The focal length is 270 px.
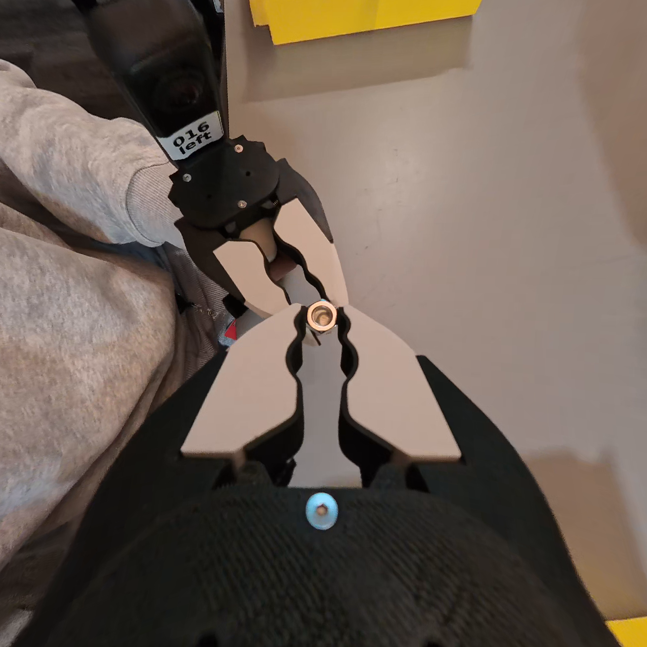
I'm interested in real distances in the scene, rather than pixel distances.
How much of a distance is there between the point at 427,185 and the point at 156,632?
378 mm

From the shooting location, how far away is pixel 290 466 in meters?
0.272

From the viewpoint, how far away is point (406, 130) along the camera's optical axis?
1.087 ft

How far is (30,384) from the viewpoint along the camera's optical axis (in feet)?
0.685

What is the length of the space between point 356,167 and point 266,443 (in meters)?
0.341

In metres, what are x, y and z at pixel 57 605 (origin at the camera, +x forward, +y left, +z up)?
(0.042, 0.041, -0.044)

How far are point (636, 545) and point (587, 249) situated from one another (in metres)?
0.294

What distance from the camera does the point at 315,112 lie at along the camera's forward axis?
33.8 cm

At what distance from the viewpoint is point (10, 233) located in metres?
0.205

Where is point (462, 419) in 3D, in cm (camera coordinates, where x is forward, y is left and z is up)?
(7.3, -3.7, -2.6)

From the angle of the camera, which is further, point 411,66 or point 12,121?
point 411,66

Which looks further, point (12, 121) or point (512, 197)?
point (512, 197)

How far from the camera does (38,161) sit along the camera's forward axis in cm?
24.2

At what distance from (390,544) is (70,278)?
0.310m

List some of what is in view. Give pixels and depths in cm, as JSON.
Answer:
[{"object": "white label", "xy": [191, 139], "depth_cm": 16.6}, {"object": "nut", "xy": [322, 314], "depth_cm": 14.4}]

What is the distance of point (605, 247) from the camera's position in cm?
30.3

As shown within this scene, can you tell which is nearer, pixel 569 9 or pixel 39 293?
pixel 39 293

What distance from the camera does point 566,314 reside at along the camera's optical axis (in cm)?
29.2
